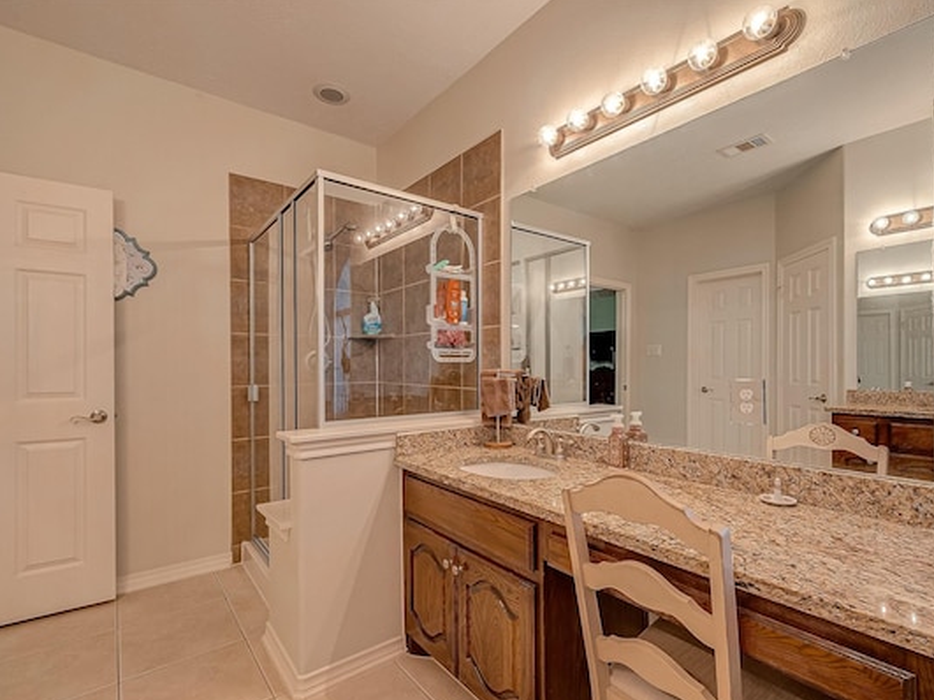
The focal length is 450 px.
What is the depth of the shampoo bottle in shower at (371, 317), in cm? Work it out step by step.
Endpoints: (372, 299), (372, 335)
Real span: about 18.5 cm
Span in the image = 335 - 299 = 36 px
Depth = focal length * real span / span in the image = 450 * 18.5 / 36 = 231.2 cm
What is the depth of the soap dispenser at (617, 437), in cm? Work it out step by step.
Endpoints: (618, 413), (618, 468)
Real span: about 20.1 cm
Span in the image = 468 - 413 = 55 px
Depth = focal length * real span / span in the image = 450 * 20.1 / 55 = 164.5 cm
